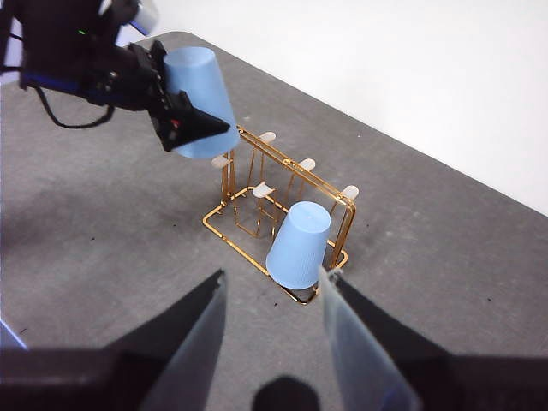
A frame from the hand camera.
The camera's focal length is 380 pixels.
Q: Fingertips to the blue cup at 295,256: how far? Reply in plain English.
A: About 37 cm from the blue cup at 295,256.
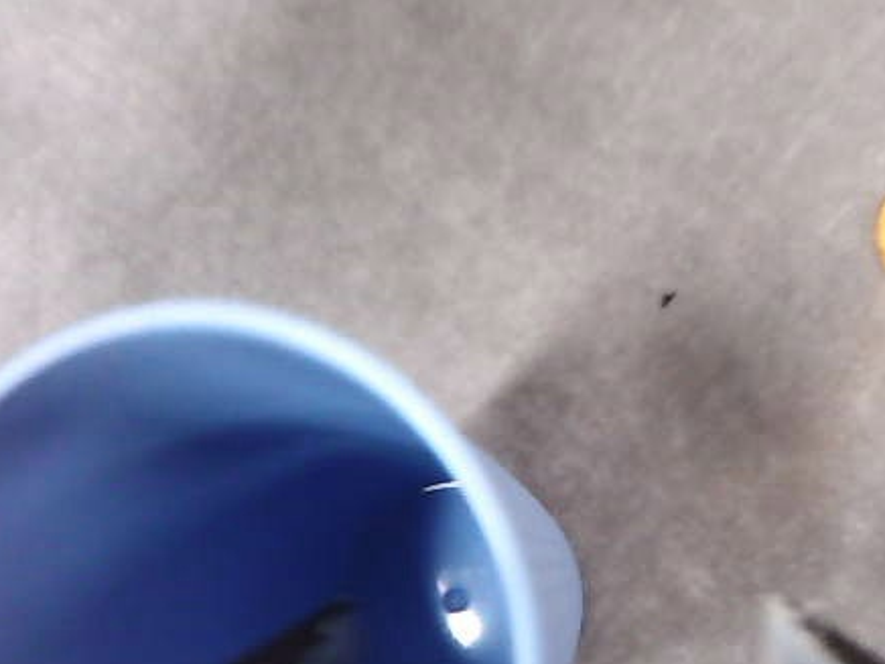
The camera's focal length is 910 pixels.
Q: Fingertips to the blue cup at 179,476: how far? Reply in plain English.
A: About 7 cm from the blue cup at 179,476.
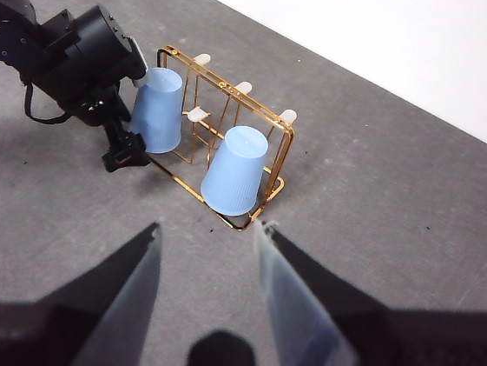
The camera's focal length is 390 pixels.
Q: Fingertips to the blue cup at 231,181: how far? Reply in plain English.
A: About 36 cm from the blue cup at 231,181.
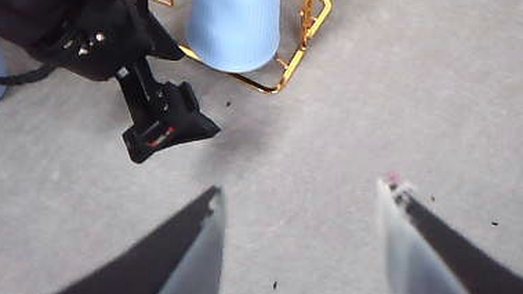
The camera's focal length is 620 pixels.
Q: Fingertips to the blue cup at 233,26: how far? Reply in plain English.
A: About 36 cm from the blue cup at 233,26.
